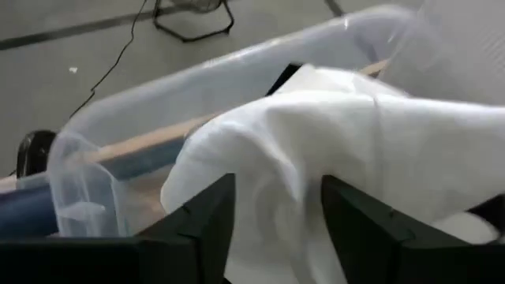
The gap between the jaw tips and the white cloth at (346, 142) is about 3.5 cm.
